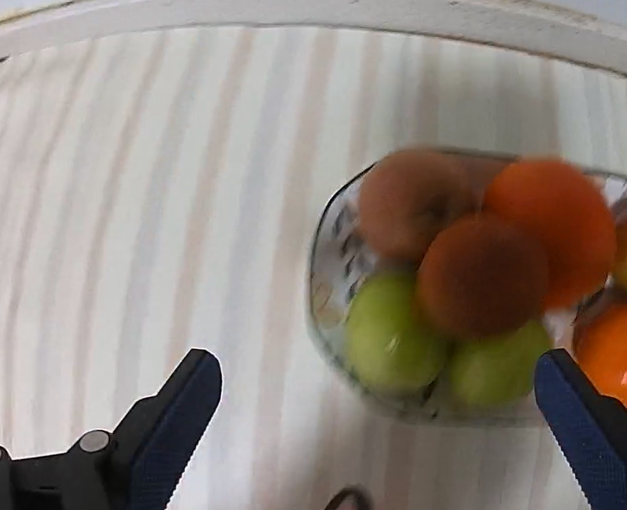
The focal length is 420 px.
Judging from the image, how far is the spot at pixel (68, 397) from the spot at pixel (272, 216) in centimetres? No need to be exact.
Around 20 cm.
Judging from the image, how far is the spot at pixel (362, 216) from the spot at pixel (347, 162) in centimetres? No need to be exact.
Around 7 cm.
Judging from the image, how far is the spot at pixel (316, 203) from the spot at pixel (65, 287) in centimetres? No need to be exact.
Around 20 cm.
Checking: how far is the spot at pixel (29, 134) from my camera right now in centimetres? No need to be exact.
31 cm or so.
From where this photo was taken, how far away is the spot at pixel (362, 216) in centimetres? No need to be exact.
21 cm from the camera.
